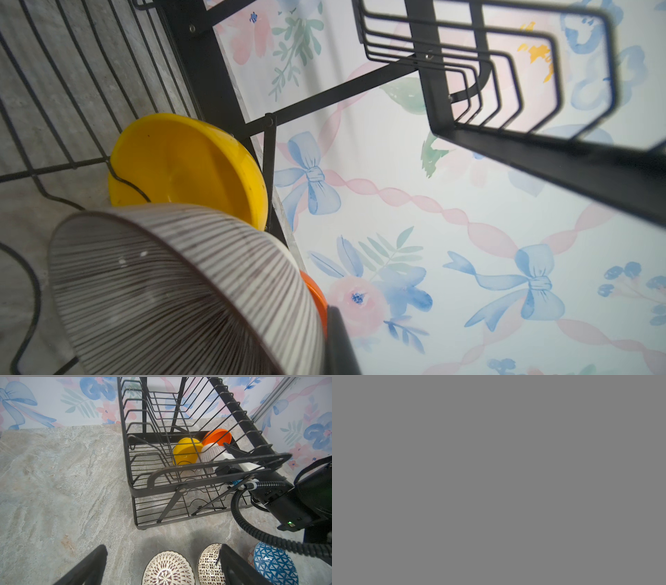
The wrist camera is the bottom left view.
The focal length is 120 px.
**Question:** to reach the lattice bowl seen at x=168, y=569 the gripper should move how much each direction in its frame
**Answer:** right 14 mm, down 220 mm and forward 108 mm

